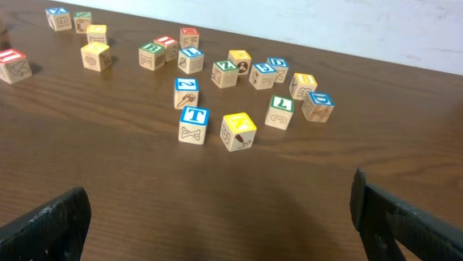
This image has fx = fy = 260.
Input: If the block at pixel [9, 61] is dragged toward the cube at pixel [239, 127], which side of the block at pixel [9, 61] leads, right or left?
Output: right
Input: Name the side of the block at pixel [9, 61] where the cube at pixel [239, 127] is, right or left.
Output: right
